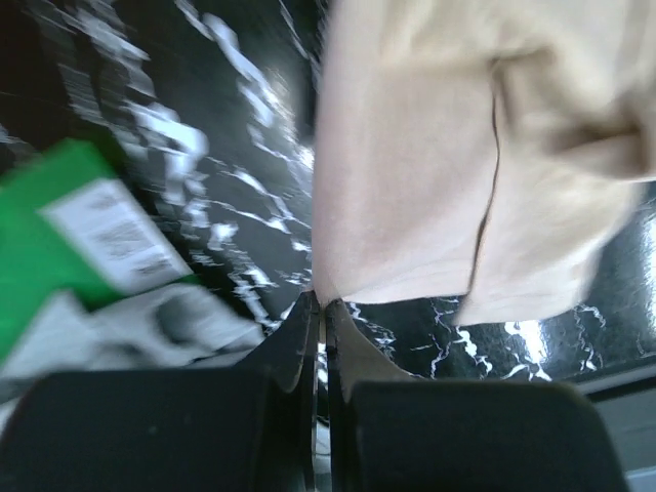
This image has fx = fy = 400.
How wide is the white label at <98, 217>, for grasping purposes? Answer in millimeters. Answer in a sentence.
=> To fit around the white label at <98, 217>, the fingers should spread 70 mm.
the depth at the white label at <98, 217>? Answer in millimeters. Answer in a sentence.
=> Looking through the camera, the white label at <98, 217> is about 226 mm away.
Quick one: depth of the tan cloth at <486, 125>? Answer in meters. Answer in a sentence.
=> The z-distance from the camera to the tan cloth at <486, 125> is 0.202 m.
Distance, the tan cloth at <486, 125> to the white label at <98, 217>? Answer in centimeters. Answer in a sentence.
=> The white label at <98, 217> lies at a distance from the tan cloth at <486, 125> of about 21.7 cm.
